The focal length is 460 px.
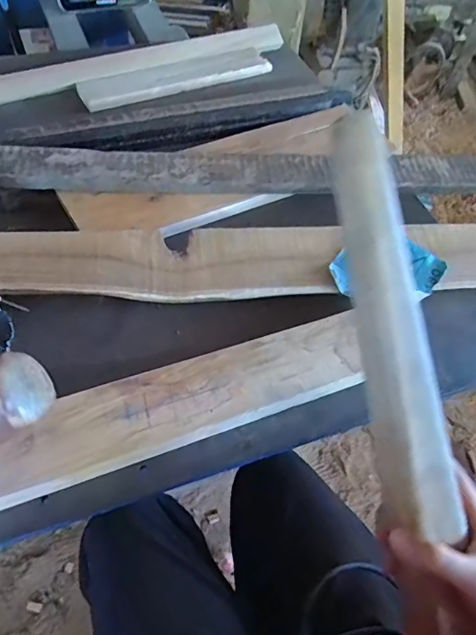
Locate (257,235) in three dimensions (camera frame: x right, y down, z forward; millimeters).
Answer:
(19, -79, 453)

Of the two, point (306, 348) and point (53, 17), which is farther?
point (53, 17)

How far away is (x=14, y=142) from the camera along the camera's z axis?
0.497 meters

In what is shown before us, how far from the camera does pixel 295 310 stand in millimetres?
425

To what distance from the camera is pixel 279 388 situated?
363 millimetres

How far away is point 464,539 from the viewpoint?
305 mm

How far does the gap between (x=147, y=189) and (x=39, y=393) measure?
34.0 cm

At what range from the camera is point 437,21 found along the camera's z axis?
178.5 centimetres

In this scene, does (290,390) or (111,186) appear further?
(111,186)

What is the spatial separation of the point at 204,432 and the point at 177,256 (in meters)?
0.170

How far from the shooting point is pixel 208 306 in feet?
1.376

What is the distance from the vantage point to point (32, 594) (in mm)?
898

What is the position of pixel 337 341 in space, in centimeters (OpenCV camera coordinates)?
(8.4, 2.1, 39.5)

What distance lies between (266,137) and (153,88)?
169 millimetres

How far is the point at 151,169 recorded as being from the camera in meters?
0.486

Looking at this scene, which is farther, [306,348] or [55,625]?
[55,625]

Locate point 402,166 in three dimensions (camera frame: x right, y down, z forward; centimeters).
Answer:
(18.6, -17.1, 53.4)

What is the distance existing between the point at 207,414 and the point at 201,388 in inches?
0.82

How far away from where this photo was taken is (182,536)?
1.926 feet

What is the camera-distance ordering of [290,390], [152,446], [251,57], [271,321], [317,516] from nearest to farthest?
[152,446] → [290,390] → [271,321] → [317,516] → [251,57]

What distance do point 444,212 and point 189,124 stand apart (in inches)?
57.99

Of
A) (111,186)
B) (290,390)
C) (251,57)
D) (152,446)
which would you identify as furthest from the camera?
(251,57)

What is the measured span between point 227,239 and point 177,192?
9.0 cm
